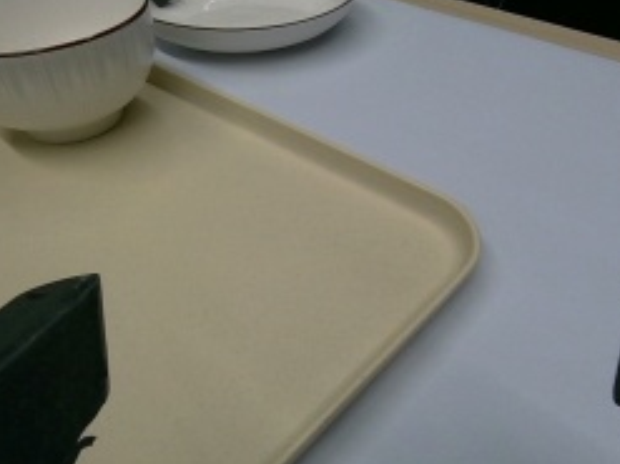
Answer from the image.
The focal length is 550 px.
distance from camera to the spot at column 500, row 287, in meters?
0.229 m
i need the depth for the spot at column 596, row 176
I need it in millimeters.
285 mm
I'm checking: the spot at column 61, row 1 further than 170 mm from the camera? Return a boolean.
true
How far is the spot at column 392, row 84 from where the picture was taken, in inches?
14.2 in
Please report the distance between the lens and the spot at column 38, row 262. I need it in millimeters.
240 mm
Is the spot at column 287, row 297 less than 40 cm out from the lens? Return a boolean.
true
